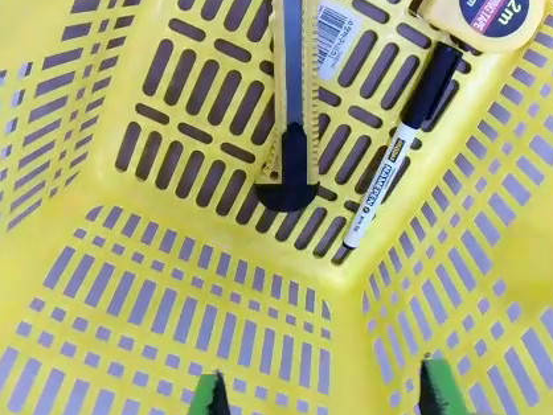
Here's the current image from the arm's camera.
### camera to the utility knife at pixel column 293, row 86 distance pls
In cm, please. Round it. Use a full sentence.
Measured from the camera, the utility knife at pixel column 293, row 86 is 25 centimetres away.

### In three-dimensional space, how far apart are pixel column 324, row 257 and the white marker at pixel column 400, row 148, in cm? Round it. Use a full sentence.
Going straight from pixel column 324, row 257 to the white marker at pixel column 400, row 148 covers 9 centimetres.

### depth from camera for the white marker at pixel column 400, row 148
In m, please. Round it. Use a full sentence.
Seen from the camera, the white marker at pixel column 400, row 148 lies at a depth of 0.26 metres.

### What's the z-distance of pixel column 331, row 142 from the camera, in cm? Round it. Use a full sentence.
Looking through the camera, pixel column 331, row 142 is about 27 centimetres away.

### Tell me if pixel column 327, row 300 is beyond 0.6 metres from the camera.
no

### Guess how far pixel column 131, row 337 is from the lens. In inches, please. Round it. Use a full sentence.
From where the picture was taken, pixel column 131, row 337 is about 9 inches away.

